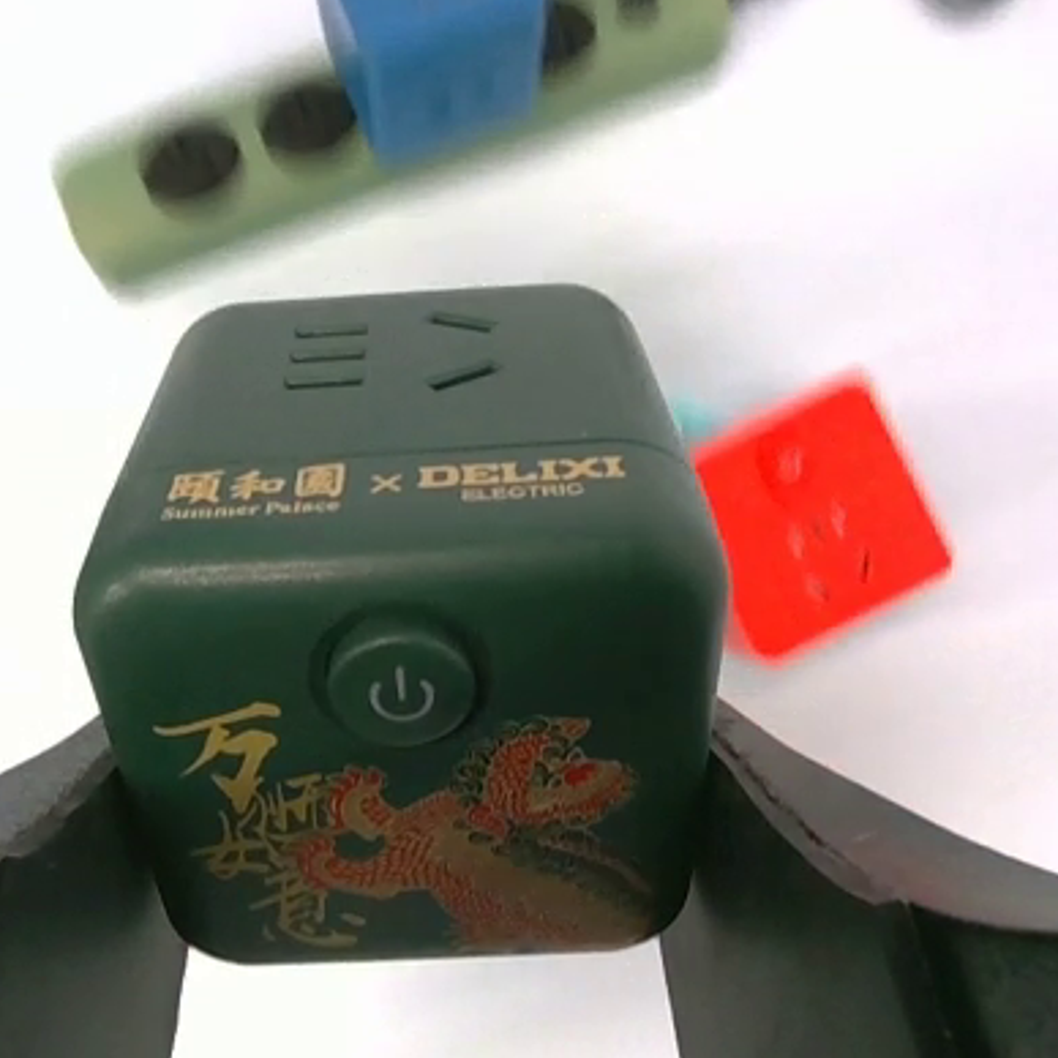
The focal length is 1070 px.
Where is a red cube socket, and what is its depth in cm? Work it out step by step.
Position in the image: (827, 527)
Endpoints: (754, 421), (853, 622)
Apparent size = √((853 − 754)² + (622 − 421)²) = 224 px
Real size ≈ 5.9 cm
Depth = focal length × real size / apparent size = 1070 × 5.9 / 224 = 28.2 cm
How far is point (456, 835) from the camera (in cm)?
11.4
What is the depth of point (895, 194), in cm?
38.0
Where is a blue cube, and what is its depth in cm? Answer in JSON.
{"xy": [432, 12], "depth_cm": 31.8}
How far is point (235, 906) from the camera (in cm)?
12.1
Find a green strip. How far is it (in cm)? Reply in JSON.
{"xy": [134, 241], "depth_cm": 38.4}
